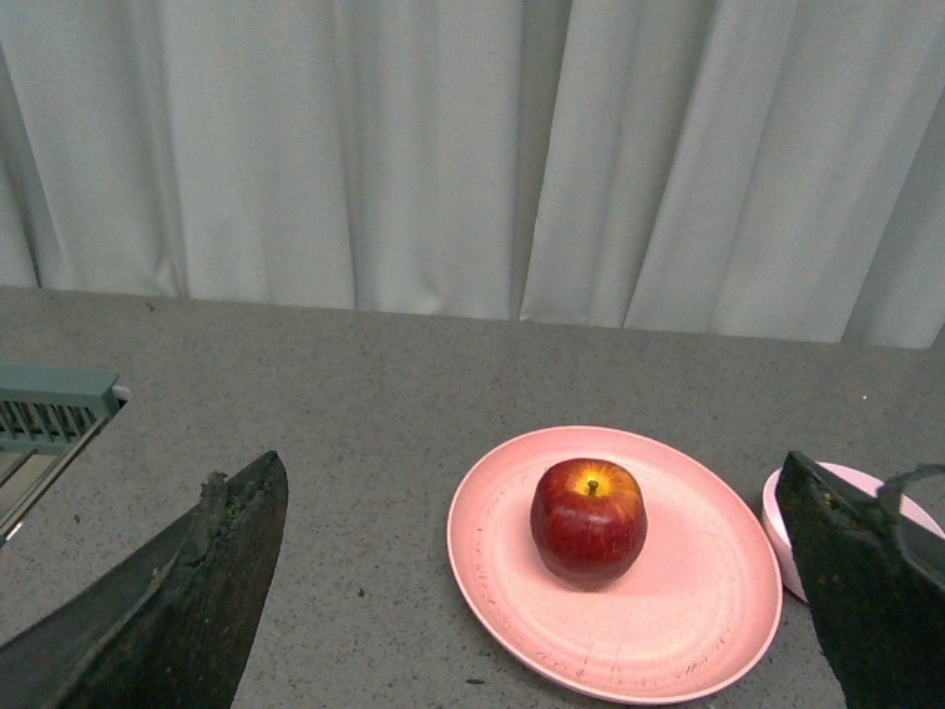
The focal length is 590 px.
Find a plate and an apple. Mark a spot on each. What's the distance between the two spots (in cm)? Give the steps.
Plate: pixel (687, 621), depth: about 38.2 cm
Apple: pixel (588, 516), depth: about 36.3 cm
Difference in the image plane: about 10.1 cm
Depth difference = 38.2 - 36.3 = 1.9 cm
Straight-line distance = sqrt(difference in the image plane^2 + depth difference^2) = sqrt(10.1^2 + 1.9^2) = 10.3 cm
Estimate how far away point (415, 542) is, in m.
0.43
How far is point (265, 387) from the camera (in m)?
0.58
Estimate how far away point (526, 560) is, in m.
0.42
